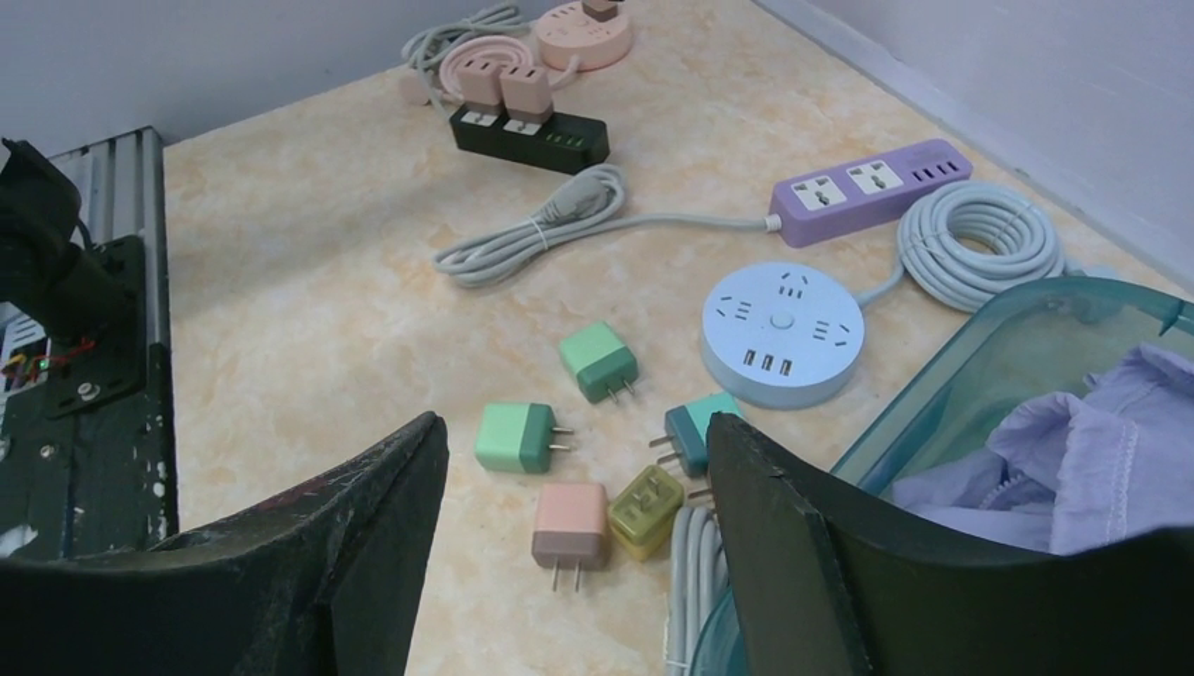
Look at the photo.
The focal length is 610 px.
Prompt: How long is the purple power strip, measured along its longest visible side? Give it in cm. No need to be exact.
Response: 16cm

Prompt: Determine whether the purple power strip is narrower than 7.9cm. Write 1 for yes and 0 for no.
Response: 1

Prompt: Any idea how wide the green plug @ column 594, row 352 is? Give it in cm. No need to be exact.
Response: 4cm

Prompt: Jaw opening for the free white socket @ column 782, row 317? Give it in cm. No need to be exact.
Response: 11cm

Prompt: Estimate how far the purple power strip @ column 831, row 203 lies from the green plug @ column 594, row 352 in the physical scene. Give it in cm. No need to be exact.
Response: 23cm

